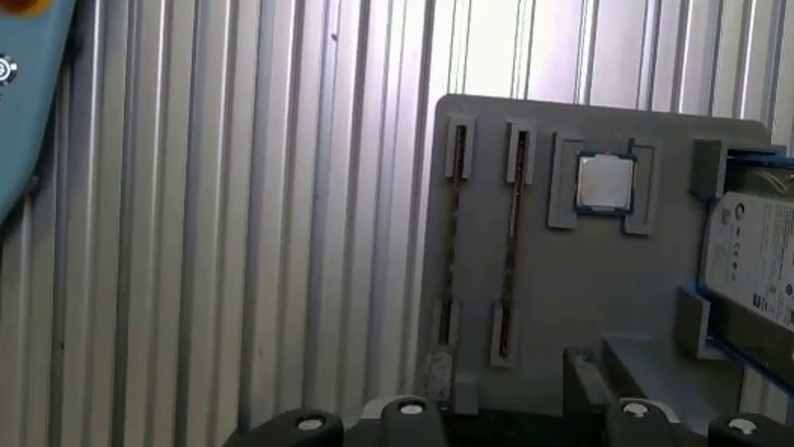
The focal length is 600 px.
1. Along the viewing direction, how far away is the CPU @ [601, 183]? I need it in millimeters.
~354 millimeters.
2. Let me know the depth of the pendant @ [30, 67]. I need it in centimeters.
~33.0 centimeters.
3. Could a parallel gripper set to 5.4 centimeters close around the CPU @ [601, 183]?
Yes.
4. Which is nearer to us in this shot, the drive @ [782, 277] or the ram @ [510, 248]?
The drive.
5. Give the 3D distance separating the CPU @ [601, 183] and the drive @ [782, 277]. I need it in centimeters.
~11.0 centimeters.
